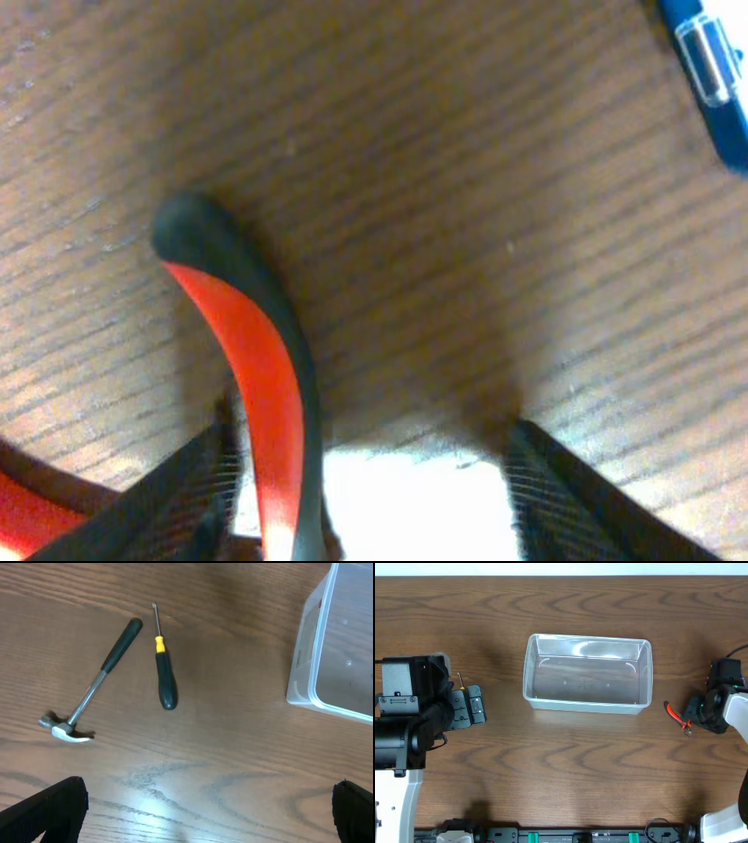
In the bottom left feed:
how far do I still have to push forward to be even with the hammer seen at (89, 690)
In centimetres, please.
23.4 cm
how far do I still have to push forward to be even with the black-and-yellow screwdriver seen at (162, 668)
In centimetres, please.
24.9 cm
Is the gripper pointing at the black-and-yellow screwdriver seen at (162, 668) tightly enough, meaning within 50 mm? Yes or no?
no
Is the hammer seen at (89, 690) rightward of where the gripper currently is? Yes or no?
no
